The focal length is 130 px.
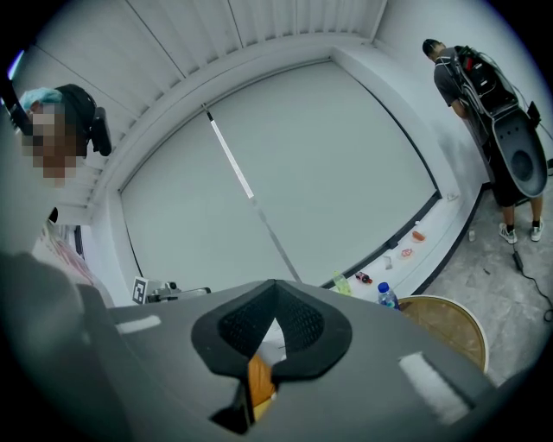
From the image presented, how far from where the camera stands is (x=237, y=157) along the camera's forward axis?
1.01 metres

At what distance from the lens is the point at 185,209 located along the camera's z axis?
1.04 metres

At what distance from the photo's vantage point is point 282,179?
3.156 ft

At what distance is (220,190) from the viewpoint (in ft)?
3.31

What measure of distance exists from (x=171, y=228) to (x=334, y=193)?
1456 mm

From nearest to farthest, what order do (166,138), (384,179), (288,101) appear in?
(384,179) < (288,101) < (166,138)

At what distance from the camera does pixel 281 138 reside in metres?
0.99

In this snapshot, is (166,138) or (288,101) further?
(166,138)

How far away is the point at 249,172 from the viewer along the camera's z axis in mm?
993

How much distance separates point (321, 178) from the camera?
36.69 inches

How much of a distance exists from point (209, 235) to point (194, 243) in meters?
0.17

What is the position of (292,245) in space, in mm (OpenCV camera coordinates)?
(108, 198, 922)

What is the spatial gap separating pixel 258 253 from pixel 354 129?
133.0 cm

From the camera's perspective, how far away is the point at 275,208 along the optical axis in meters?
0.95

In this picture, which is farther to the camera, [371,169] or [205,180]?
[205,180]

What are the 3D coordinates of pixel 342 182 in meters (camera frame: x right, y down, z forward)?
(0.492, -0.268, 0.914)

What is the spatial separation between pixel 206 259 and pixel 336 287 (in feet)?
3.44
